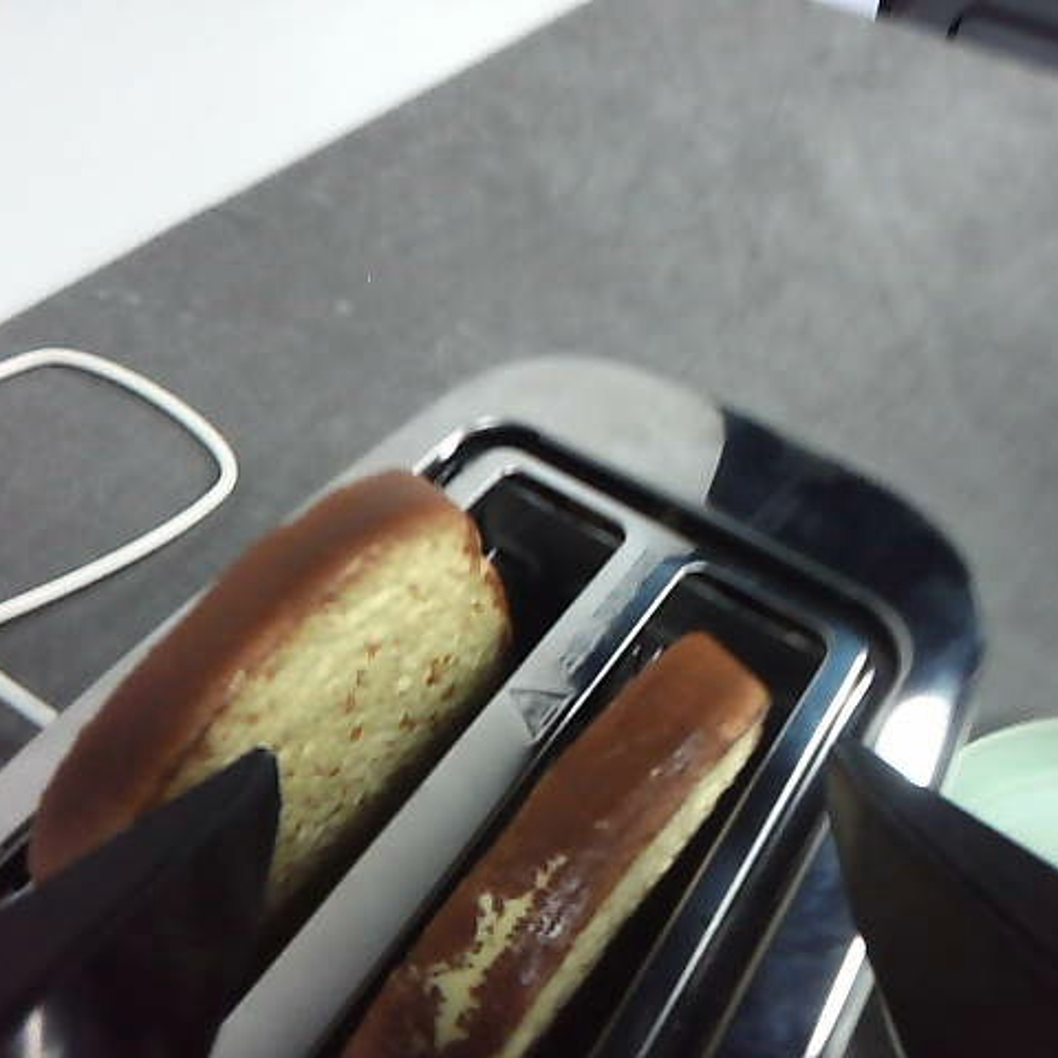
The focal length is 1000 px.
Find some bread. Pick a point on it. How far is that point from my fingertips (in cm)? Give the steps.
Where the fingertips would meet: pixel (564, 770), depth ≈ 12.3 cm
Bread: pixel (607, 821), depth ≈ 15.0 cm
Ahead = object depth - fingertip depth = 15.0 - 12.3 = 2.7 cm
Right of the fingertips ≈ 0.7 cm
Down from the fingertips ≈ 1.4 cm
Straight-line distance = √(ahead² + right² + down²) = √(2.7² + 0.7² + 1.4²) = 3.1 cm
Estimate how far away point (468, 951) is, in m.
0.14
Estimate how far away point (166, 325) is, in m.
0.56
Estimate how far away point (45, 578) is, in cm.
44.8
